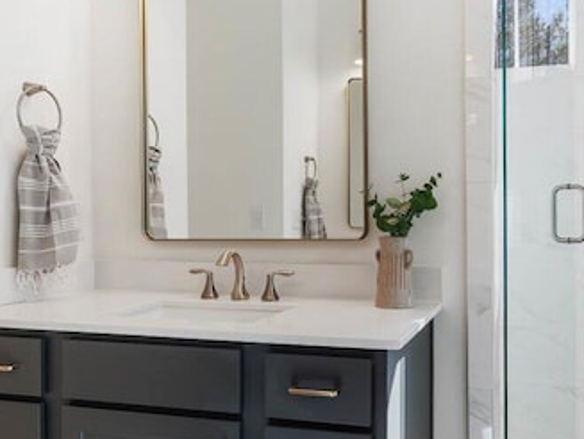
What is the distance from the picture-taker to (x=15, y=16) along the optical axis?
214 cm

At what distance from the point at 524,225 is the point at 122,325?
3.86 feet

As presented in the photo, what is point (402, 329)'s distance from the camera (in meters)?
1.53

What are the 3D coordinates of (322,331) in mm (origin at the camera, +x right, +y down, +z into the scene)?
(72, 255, 1532)

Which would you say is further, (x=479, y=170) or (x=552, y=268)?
(x=552, y=268)

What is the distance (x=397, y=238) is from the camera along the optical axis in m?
1.81

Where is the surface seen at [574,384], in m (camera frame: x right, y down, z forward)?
(1.21, 0.71, 2.73)

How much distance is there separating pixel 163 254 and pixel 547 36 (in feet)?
4.82

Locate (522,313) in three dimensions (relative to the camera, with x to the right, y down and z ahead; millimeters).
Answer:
(712, 290, 1998)

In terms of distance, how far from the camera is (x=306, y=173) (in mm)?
2104

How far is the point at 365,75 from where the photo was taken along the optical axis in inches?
79.6

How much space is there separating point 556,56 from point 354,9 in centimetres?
78

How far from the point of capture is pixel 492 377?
1852mm

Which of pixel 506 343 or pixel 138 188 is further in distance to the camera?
pixel 138 188

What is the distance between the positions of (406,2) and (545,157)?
0.70 metres

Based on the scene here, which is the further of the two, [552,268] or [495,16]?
[552,268]

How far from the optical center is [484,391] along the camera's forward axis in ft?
6.09

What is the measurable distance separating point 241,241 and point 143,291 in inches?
15.2

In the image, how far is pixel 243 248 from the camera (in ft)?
7.24

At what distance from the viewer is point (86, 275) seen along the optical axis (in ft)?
7.88

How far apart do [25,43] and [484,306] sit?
1584 mm
